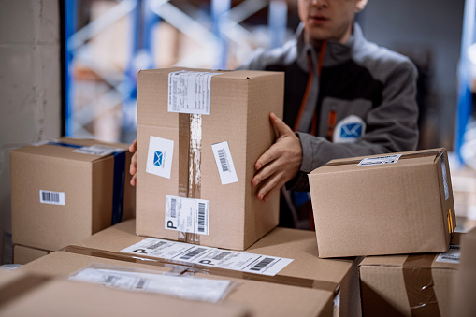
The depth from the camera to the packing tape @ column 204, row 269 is 158 cm.
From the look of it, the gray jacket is 218 cm from the camera.
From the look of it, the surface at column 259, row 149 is 172 cm from the camera.
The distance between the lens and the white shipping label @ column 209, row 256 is 165 cm.
